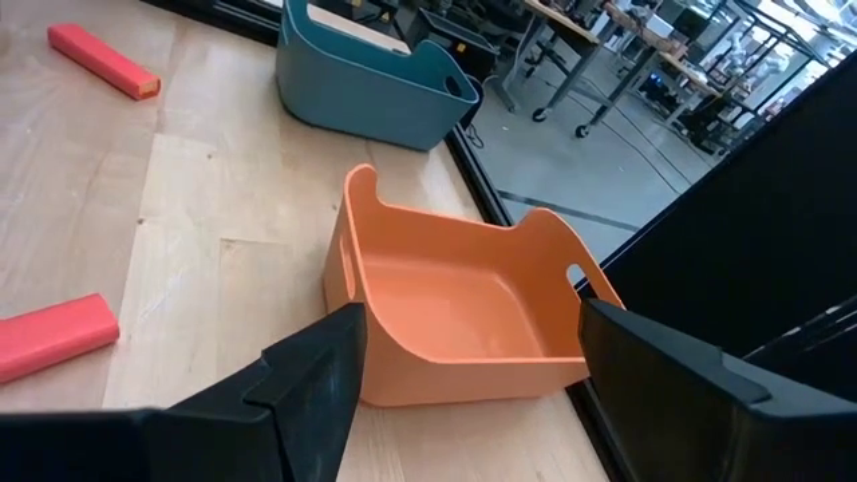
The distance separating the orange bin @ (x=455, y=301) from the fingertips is 24.1 cm.
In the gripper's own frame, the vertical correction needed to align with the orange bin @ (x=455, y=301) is 11.1 cm down.
